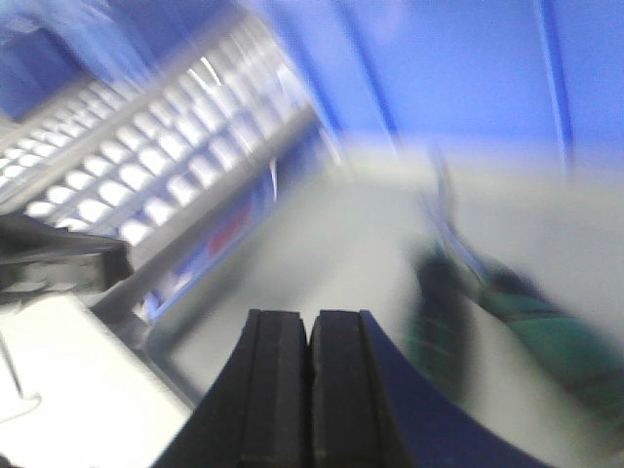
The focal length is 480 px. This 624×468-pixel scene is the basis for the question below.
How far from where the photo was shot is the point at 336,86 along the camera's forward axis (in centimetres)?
42.3

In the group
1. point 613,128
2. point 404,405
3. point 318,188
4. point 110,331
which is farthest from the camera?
point 318,188

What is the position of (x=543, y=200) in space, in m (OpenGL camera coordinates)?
(0.161, 0.013, -0.337)

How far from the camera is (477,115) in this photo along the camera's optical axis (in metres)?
0.337

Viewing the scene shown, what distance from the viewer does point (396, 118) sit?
1.299ft

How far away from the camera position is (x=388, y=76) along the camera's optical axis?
372 millimetres

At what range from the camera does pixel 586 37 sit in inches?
9.99

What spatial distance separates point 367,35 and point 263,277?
207 millimetres

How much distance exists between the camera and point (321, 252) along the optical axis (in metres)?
0.413

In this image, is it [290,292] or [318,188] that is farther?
[318,188]

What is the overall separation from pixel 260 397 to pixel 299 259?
1.088 feet

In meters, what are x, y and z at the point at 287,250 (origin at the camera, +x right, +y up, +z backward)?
(-0.021, -0.028, -0.427)

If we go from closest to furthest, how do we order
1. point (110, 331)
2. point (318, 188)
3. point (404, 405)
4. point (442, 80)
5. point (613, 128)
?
point (404, 405) < point (613, 128) < point (442, 80) < point (110, 331) < point (318, 188)

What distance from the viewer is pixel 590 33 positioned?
251 mm

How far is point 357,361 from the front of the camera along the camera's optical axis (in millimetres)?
90

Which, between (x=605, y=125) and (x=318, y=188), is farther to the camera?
(x=318, y=188)

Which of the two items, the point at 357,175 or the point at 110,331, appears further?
the point at 357,175

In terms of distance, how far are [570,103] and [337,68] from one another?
18.7 cm

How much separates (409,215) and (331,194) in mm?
89

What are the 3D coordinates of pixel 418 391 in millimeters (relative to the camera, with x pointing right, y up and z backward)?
(18, -29, -82)

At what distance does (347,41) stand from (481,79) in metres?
0.113

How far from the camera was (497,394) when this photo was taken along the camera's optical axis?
0.873 feet

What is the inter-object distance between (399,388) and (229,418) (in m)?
0.028
